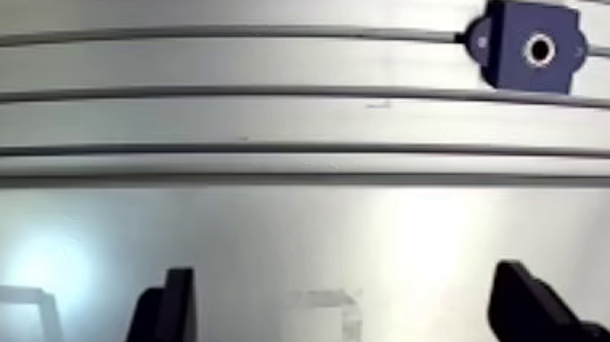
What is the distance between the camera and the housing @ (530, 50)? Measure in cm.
The depth is 48.9 cm.
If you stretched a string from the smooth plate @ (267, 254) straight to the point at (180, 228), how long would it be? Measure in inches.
It comes to 3.2 in.
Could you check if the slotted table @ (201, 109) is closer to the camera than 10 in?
No
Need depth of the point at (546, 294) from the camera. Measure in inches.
Its depth is about 5.8 in.
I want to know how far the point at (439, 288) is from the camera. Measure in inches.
23.2 in.
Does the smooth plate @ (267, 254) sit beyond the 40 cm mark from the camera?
Yes
